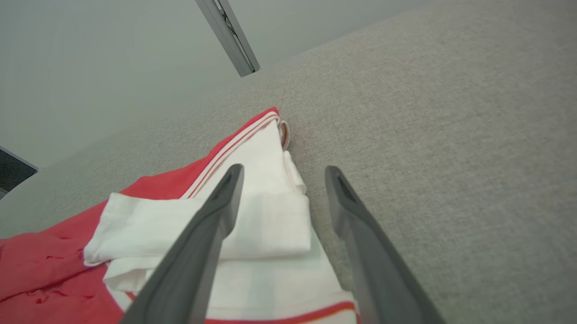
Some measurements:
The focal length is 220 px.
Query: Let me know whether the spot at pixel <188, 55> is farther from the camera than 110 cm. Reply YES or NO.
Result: NO.
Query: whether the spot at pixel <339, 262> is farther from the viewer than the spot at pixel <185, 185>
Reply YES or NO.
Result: NO.
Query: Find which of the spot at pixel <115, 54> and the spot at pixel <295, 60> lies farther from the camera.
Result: The spot at pixel <115, 54>.
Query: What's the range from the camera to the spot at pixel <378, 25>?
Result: 27.3 cm.
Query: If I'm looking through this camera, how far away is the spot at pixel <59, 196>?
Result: 29.1 cm.
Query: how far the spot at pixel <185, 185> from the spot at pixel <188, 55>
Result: 52.1 cm.
